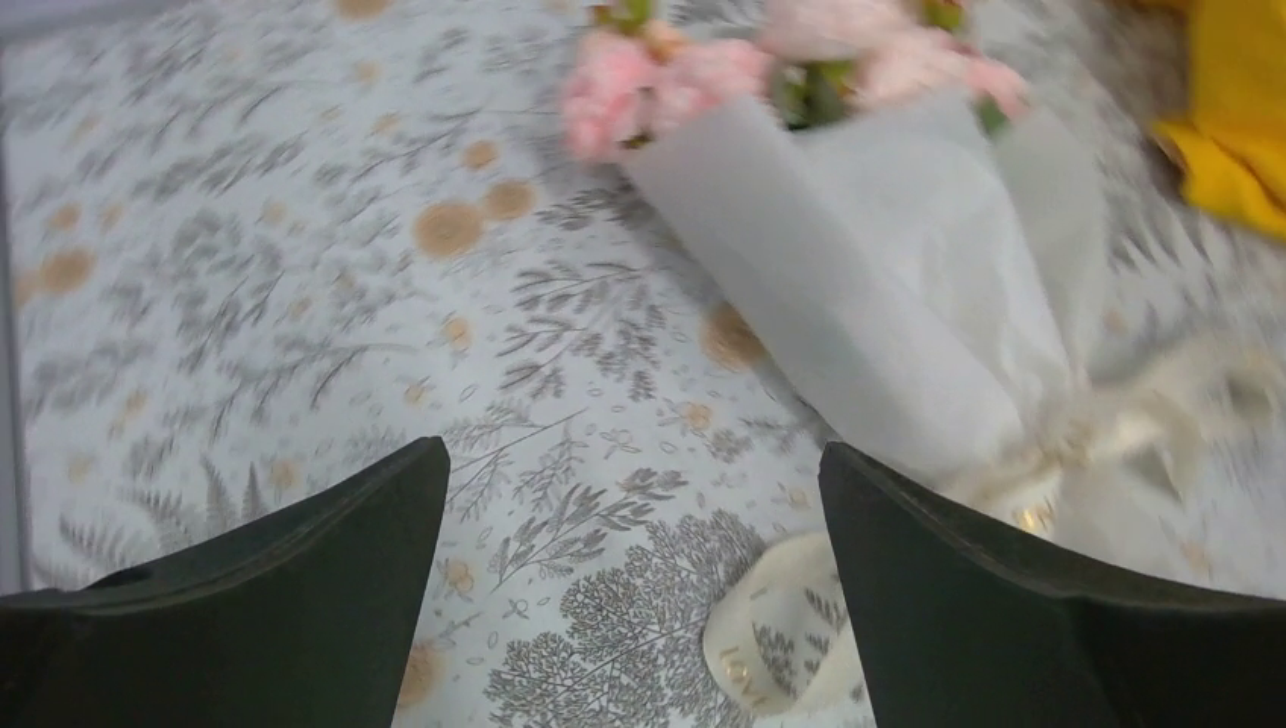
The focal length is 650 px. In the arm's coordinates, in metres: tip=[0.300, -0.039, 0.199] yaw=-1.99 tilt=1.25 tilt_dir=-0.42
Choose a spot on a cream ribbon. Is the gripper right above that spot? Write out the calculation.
Cream ribbon: pixel (1221, 378)
Going straight down, the gripper lands at: (648, 549)
Error right in the image ~ 0.319 m
Error up in the image ~ 0.091 m
Image right, in the arm's axes = (cos(yaw), sin(yaw)) = (cos(-1.99), sin(-1.99)) = (-0.407, -0.913)
Image up, in the arm's axes = (-sin(yaw), cos(yaw)) = (0.913, -0.407)
Move = error right * image right + error up * image up = 0.319 * (-0.407, -0.913) + 0.091 * (0.913, -0.407) = (-0.047, -0.328) m
Goal = tip + move = (0.300, -0.039) + (-0.047, -0.328) = (0.253, -0.367) m
Length of the move = sqrt((-0.047)**2 + (-0.328)**2) = 0.331 m
Lined up (within 0.02 m)? 0.331 >= 0.02, so no
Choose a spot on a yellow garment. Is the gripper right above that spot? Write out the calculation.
Yellow garment: pixel (1226, 140)
Going straight down, the gripper lands at: (648, 549)
Error right in the image ~ 0.341 m
Error up in the image ~ 0.228 m
Image right, in the arm's axes = (cos(yaw), sin(yaw)) = (cos(-1.99), sin(-1.99)) = (-0.407, -0.913)
Image up, in the arm's axes = (-sin(yaw), cos(yaw)) = (0.913, -0.407)
Move = error right * image right + error up * image up = 0.341 * (-0.407, -0.913) + 0.228 * (0.913, -0.407) = (0.069, -0.404) m
Goal = tip + move = (0.300, -0.039) + (0.069, -0.404) = (0.369, -0.443) m
Length of the move = sqrt(0.069**2 + (-0.404)**2) = 0.410 m
Lined up (within 0.02 m)? 0.410 >= 0.02, so no
